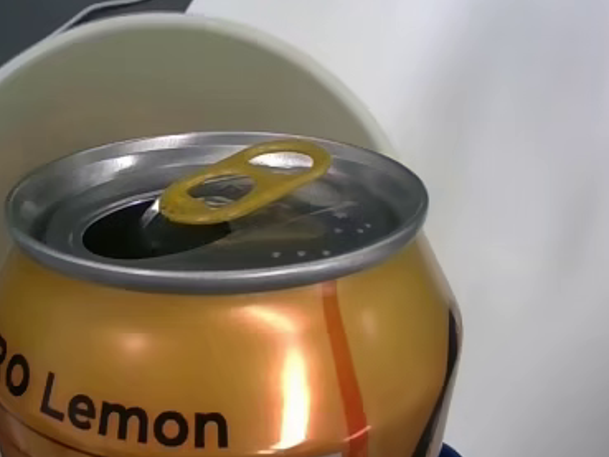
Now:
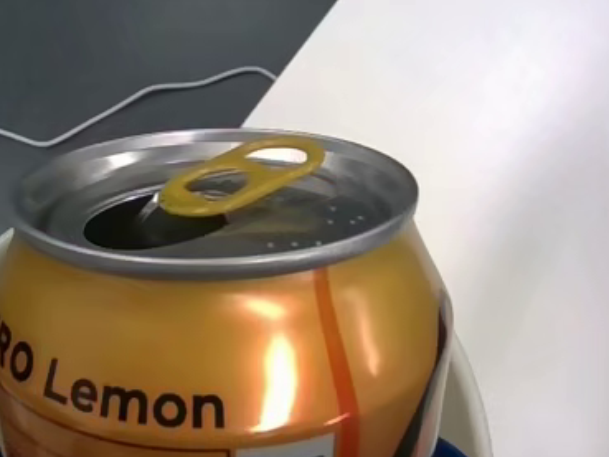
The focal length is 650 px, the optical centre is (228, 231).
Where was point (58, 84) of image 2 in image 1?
out of view
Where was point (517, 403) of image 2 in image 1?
[458, 241]
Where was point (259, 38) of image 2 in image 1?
out of view
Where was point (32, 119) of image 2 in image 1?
out of view
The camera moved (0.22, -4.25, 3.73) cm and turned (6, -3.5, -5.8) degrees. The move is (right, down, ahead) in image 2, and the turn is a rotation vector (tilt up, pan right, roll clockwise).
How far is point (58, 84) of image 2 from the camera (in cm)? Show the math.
In image 1: out of view, so can't triangulate
Depth by eye: about 133.3 cm
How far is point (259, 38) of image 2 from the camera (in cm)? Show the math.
In image 1: out of view, so can't triangulate
Depth by eye: about 139.5 cm
